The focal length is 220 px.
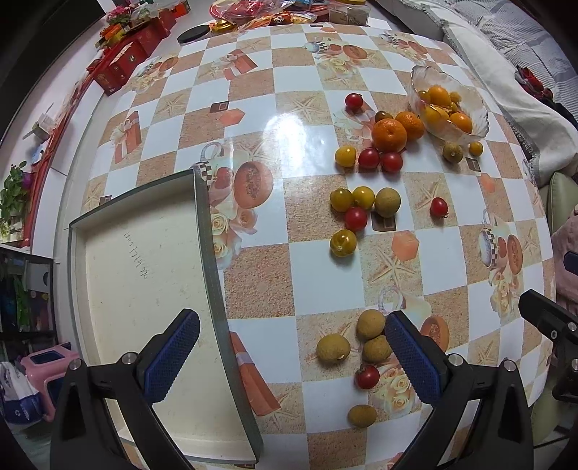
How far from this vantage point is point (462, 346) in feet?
0.567

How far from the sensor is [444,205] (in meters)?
0.187

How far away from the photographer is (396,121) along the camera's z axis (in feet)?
0.615

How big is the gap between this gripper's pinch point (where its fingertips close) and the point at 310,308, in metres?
0.067

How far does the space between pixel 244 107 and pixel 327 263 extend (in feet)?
0.707

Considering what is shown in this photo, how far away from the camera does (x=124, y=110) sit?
0.833 ft

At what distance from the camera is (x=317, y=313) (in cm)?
19.2

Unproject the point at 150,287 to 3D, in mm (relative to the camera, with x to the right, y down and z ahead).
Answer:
(-146, 42, 197)

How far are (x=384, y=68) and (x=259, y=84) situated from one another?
199 mm

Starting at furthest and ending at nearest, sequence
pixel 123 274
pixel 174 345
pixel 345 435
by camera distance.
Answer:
pixel 123 274
pixel 345 435
pixel 174 345

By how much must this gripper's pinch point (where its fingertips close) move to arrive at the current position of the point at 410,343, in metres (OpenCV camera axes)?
(0.050, 0.006, -0.053)

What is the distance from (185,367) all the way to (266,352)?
0.284 feet

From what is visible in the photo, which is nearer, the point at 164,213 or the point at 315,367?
the point at 315,367

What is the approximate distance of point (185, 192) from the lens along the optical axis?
0.213 meters

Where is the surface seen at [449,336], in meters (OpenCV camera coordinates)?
(0.166, 0.093, 0.177)

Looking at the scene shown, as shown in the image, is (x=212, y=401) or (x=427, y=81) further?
(x=427, y=81)

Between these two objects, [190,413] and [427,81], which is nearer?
[190,413]

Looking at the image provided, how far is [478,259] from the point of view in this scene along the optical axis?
188 millimetres

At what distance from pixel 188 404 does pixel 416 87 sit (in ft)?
1.583

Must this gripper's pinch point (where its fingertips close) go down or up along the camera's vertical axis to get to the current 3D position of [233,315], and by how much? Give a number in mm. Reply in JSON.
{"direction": "down", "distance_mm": 28}

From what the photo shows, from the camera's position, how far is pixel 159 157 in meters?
0.232

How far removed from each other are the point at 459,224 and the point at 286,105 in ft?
0.811

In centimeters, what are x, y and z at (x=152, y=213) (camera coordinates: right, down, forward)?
(-15.4, -3.7, 21.1)

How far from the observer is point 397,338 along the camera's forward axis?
0.090 meters

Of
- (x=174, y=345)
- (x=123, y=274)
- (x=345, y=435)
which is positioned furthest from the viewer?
(x=123, y=274)

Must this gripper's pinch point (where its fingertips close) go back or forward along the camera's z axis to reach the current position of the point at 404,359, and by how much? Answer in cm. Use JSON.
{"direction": "back", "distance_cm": 5.0}

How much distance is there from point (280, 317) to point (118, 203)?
0.219 metres
